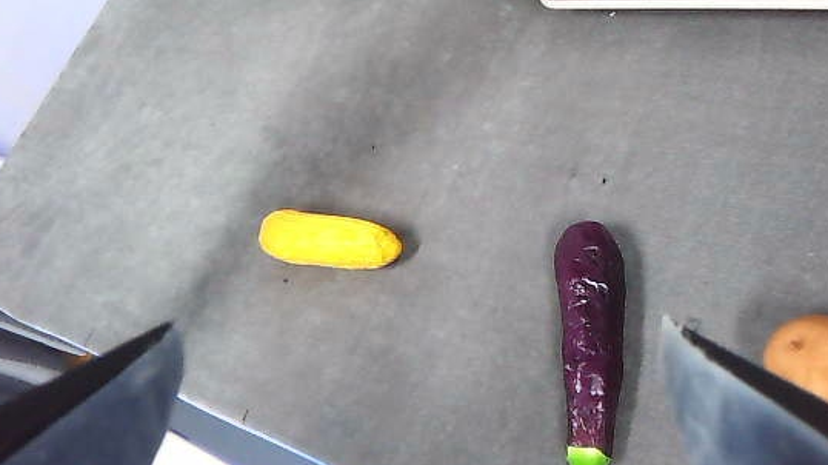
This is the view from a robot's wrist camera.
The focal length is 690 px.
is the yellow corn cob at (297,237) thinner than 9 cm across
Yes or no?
yes

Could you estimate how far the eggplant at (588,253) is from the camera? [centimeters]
44 cm

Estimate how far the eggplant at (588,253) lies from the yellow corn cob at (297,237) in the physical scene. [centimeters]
24 cm

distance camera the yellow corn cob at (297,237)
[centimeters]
55 cm

